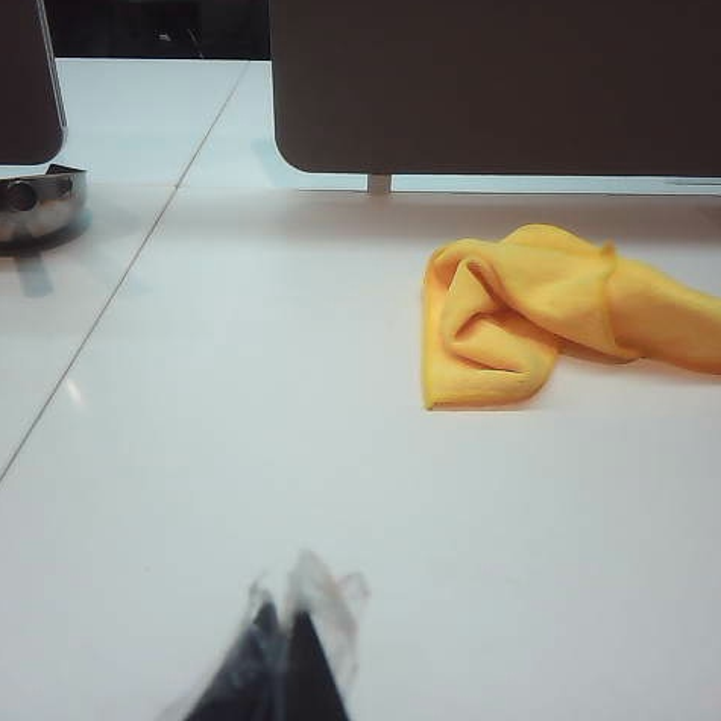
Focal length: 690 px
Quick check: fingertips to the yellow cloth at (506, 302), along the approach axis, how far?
34.1 centimetres
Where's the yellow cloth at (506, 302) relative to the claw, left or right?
right
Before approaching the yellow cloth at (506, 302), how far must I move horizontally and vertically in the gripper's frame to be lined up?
10.7 centimetres to the right, 10.4 centimetres down
